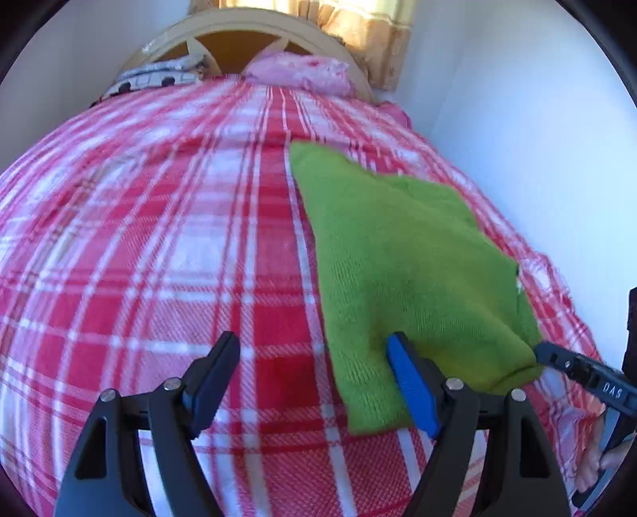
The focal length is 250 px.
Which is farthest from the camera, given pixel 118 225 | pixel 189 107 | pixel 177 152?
pixel 189 107

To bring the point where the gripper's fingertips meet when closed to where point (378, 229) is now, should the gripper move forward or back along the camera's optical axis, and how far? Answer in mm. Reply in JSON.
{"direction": "forward", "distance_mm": 25}

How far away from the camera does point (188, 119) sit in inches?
15.94

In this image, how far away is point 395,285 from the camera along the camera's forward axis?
0.444 ft

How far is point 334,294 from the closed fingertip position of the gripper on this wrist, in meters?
0.025

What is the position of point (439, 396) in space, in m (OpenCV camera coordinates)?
(0.043, 0.043, 0.066)

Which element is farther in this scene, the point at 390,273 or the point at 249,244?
the point at 249,244

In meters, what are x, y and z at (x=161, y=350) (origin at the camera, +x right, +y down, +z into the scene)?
(-0.085, 0.046, 0.114)

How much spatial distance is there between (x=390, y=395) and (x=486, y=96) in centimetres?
179.1

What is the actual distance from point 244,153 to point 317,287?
0.799ft

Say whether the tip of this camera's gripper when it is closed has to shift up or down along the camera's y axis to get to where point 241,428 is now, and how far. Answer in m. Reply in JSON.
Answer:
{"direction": "down", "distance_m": 0.043}

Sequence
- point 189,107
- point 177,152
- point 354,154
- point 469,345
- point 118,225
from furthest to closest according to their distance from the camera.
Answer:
point 189,107 → point 354,154 → point 177,152 → point 118,225 → point 469,345

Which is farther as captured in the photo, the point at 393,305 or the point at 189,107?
the point at 189,107

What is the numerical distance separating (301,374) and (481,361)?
0.386ft

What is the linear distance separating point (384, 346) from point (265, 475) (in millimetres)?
89

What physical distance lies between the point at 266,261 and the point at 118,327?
11.7 centimetres

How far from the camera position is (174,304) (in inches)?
5.29

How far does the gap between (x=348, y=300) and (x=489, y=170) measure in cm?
156.0

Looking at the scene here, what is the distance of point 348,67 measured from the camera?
3.300 ft

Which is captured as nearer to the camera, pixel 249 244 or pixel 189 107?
pixel 249 244

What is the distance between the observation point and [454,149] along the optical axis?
135.0cm

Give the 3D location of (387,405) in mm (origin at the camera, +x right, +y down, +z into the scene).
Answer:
(35, 63, 96)

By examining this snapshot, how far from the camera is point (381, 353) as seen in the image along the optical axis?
0.377 ft

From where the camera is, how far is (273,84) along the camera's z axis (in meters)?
0.981

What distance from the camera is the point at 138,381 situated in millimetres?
97

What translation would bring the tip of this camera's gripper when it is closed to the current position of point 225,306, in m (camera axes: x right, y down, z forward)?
(-0.053, -0.012, 0.014)

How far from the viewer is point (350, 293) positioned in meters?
0.133
